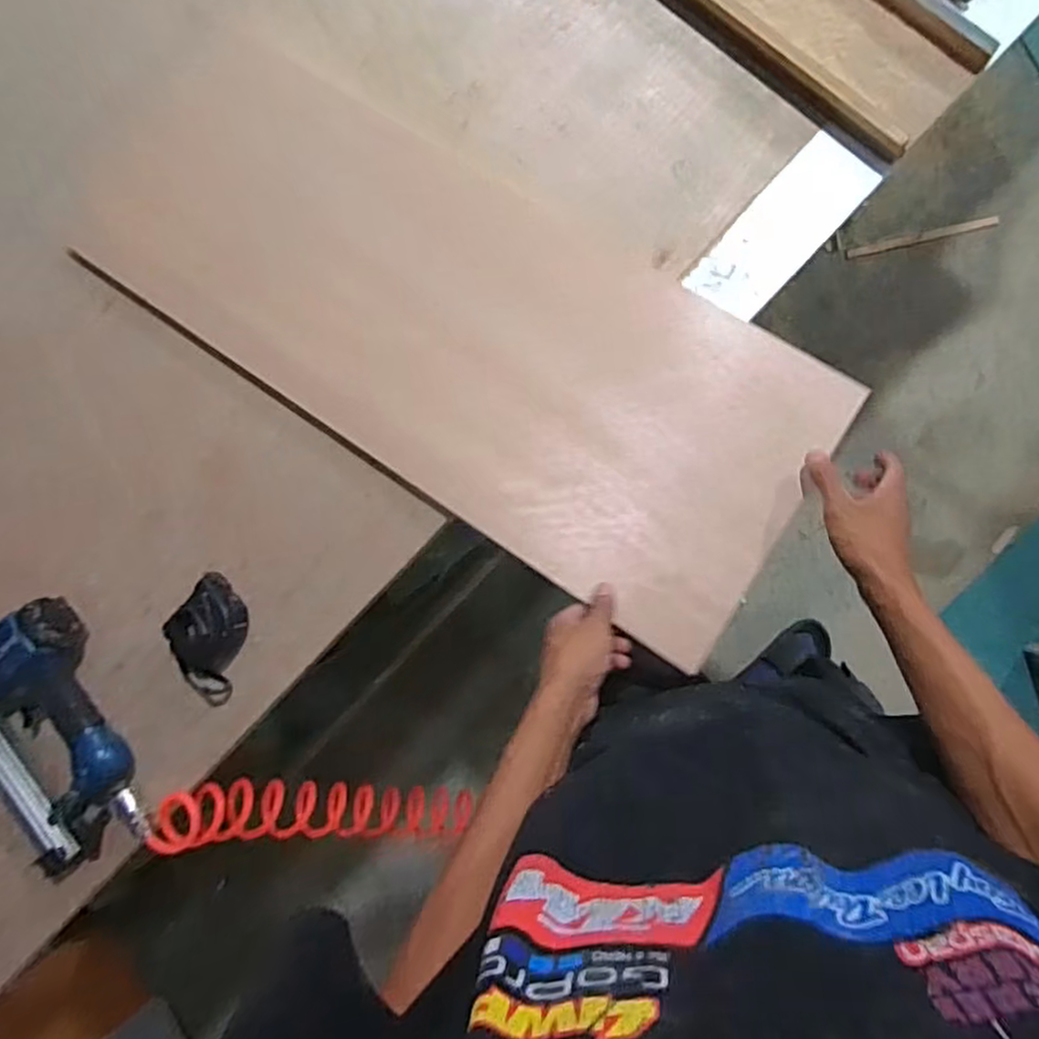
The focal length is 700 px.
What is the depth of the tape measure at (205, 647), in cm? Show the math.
Opposite edges: (212, 572), (212, 706)
True size ~ 13.9 cm
Size in pixels = 706 - 572 = 134 px
Depth = focal length * true size / size in pixels = 700 * 13.9 / 134 = 72.6 cm
